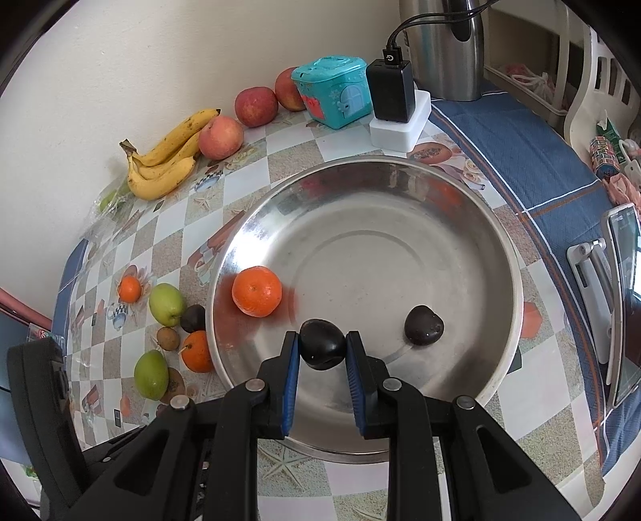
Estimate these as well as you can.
3D distance between the spot at (446, 441) and the spot at (272, 77): 21 inches
distance from the spot at (257, 336) to the spot at (195, 217): 8 inches
closest between the spot at (419, 228) and the spot at (195, 217): the spot at (419, 228)
distance from camera to the spot at (146, 233): 13 inches
the spot at (272, 77) distance to camera: 13 inches
the spot at (257, 336) compared to the spot at (446, 441), nearer: the spot at (446, 441)
the spot at (435, 133) z distance from camera: 9 inches
